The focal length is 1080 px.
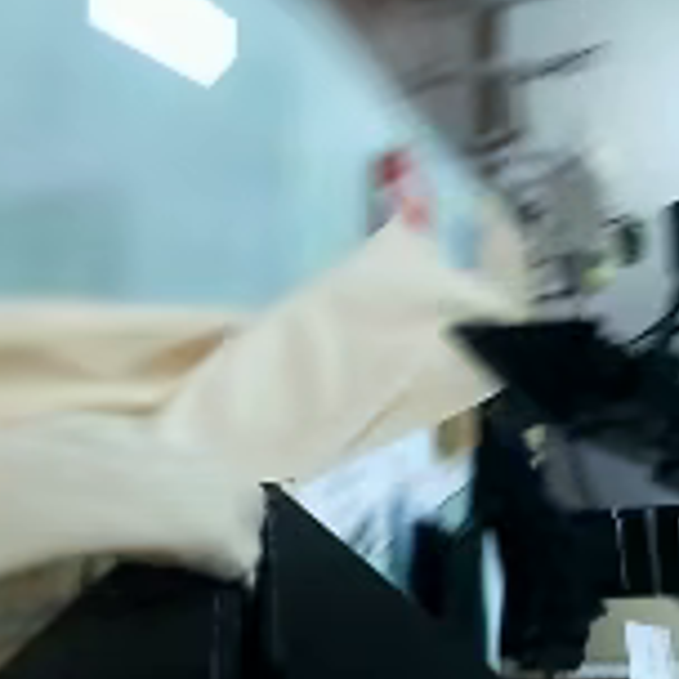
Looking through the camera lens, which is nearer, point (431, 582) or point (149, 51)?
point (149, 51)

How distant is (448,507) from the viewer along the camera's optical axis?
1591 mm

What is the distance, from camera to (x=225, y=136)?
812 millimetres

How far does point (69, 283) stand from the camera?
0.596 meters

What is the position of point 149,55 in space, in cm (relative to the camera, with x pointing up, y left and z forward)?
(18.3, 12.2, 68.7)

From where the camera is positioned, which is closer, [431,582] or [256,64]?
[256,64]

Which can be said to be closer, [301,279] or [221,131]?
[221,131]

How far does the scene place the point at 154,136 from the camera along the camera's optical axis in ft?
2.271

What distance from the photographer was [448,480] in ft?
5.282

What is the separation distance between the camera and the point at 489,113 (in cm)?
532.0

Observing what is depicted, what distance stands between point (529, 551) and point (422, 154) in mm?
758

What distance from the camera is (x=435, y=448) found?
5.061ft

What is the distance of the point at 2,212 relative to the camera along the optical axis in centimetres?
52.8

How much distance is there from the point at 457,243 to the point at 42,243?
3.796 ft

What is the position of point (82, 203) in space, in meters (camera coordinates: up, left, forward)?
(0.078, 0.146, 0.604)

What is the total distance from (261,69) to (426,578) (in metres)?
0.703

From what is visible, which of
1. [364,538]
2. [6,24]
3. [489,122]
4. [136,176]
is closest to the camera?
[6,24]

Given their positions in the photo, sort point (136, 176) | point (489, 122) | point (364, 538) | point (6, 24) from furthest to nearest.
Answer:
point (489, 122) → point (364, 538) → point (136, 176) → point (6, 24)

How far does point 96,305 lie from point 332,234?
481 millimetres

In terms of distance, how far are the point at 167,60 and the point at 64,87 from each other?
0.146m

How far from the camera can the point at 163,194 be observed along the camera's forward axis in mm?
709

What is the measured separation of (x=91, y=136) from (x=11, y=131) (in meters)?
0.087

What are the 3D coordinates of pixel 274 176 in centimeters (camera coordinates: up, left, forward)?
(14.0, 5.6, 92.2)
